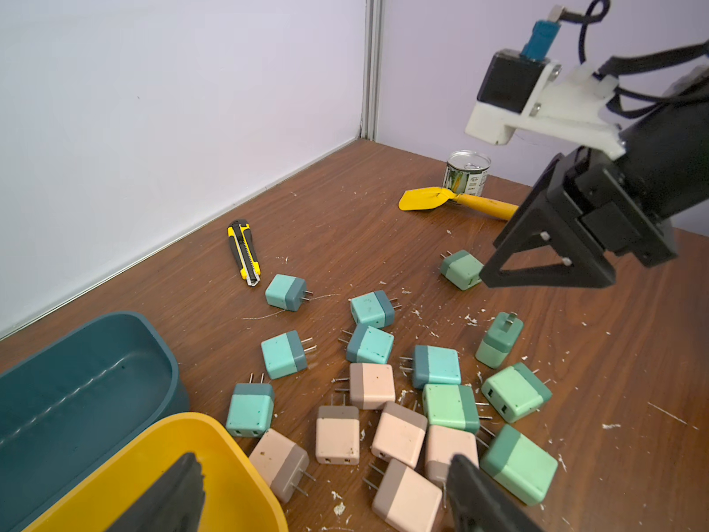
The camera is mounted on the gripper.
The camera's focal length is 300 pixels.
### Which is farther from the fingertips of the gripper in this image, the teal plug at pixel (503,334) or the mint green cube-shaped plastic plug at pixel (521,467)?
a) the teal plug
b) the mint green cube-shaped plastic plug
a)

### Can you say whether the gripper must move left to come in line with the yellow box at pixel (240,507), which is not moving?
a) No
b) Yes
b)

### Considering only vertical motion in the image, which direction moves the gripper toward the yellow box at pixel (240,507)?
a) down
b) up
a)

